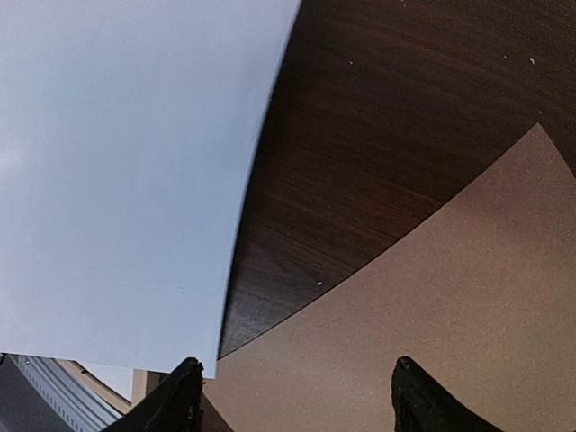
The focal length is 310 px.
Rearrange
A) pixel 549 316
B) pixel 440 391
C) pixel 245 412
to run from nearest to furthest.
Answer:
pixel 440 391 < pixel 549 316 < pixel 245 412

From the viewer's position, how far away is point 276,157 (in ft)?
0.826

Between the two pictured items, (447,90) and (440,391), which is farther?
(447,90)

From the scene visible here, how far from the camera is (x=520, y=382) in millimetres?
192

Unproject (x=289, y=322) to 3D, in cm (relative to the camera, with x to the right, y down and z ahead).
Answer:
(-0.3, 9.0, 24.3)

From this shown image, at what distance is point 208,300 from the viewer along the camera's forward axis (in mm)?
249

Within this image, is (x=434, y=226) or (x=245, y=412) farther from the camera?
(x=245, y=412)

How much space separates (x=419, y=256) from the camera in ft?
0.728

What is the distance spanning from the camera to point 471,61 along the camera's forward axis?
0.707 ft

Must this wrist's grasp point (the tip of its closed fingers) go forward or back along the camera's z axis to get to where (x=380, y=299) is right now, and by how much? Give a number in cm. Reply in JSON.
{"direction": "forward", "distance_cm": 13.5}

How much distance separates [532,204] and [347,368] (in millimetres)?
208

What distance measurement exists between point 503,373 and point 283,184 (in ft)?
0.846

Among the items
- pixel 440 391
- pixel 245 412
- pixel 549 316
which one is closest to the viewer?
pixel 440 391

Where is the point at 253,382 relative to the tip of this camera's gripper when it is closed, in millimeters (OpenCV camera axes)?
(-37, 99, 156)

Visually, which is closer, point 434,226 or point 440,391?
point 440,391

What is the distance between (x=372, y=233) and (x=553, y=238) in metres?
0.166

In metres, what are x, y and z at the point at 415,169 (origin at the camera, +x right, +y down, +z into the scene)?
(0.097, -0.035, 0.226)

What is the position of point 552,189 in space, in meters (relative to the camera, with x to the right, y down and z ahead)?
(0.223, -0.021, 0.195)

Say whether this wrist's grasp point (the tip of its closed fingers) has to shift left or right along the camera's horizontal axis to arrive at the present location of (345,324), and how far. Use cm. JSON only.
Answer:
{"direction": "right", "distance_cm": 4.1}

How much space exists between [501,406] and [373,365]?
138 millimetres

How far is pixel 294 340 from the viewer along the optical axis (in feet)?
0.792

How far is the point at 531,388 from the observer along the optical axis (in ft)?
0.618

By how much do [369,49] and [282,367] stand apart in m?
0.288

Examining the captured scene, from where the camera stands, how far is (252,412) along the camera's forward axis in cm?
24.7

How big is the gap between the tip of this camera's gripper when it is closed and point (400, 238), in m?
0.161

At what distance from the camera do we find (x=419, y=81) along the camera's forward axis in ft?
0.743

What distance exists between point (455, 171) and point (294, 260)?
14.9 centimetres
